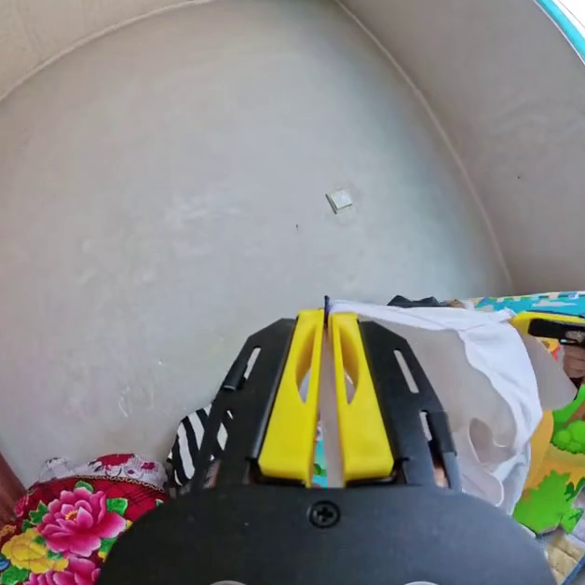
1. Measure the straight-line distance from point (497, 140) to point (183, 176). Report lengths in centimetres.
It's about 188 centimetres.
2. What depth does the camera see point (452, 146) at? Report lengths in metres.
Estimated at 1.53 metres.
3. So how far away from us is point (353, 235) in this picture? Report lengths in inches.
Estimated at 50 inches.
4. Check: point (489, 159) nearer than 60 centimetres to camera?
No
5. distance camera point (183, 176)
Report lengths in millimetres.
I'd estimate 1060 millimetres.
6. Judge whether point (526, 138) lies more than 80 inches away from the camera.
No
